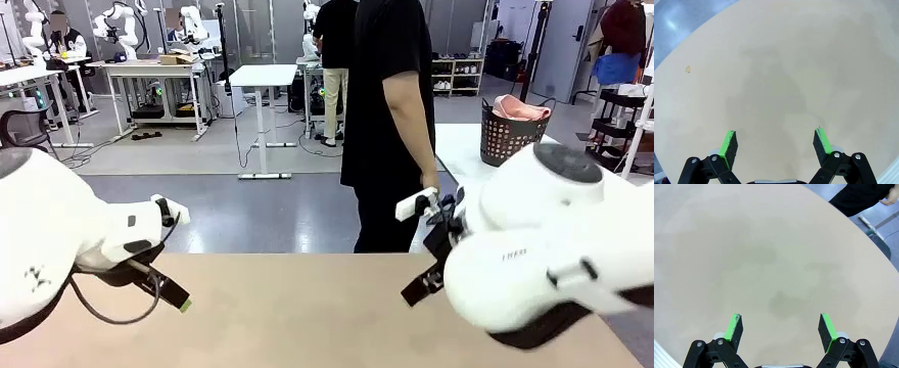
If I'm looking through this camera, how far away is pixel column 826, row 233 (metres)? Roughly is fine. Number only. 0.32
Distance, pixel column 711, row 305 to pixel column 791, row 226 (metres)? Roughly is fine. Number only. 0.26
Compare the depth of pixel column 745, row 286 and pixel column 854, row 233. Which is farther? pixel column 854, row 233
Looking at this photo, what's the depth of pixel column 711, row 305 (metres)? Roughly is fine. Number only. 0.27
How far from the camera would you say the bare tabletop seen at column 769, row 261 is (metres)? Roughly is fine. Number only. 0.29
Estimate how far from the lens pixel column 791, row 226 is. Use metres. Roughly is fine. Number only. 0.31
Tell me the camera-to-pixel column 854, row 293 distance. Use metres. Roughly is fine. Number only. 0.31
